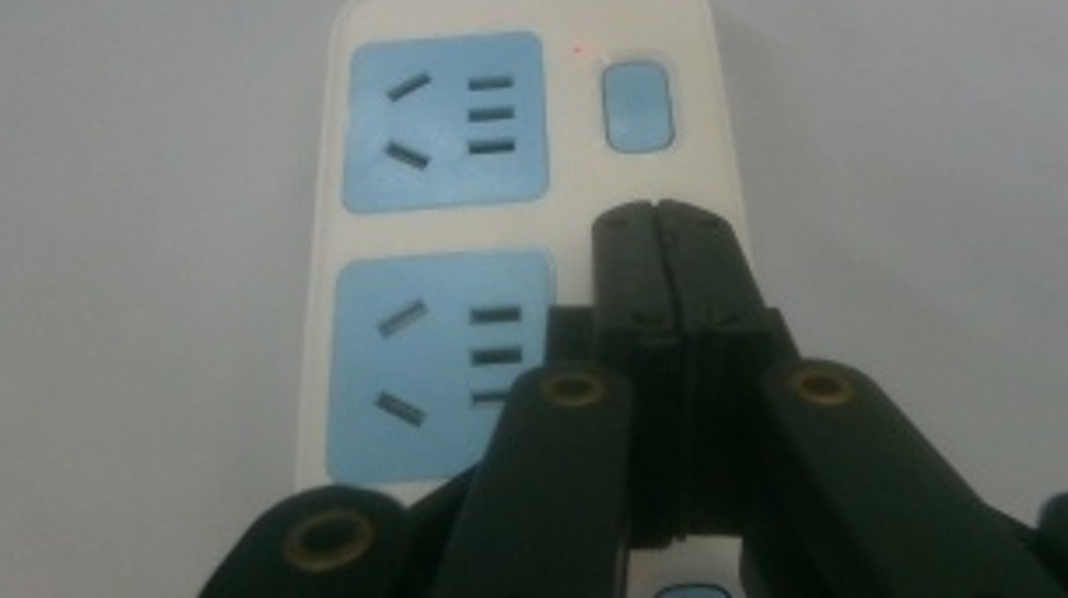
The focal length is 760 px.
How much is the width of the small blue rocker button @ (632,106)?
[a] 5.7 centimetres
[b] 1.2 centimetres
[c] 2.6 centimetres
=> b
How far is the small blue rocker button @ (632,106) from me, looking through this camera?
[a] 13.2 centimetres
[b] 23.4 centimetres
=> a
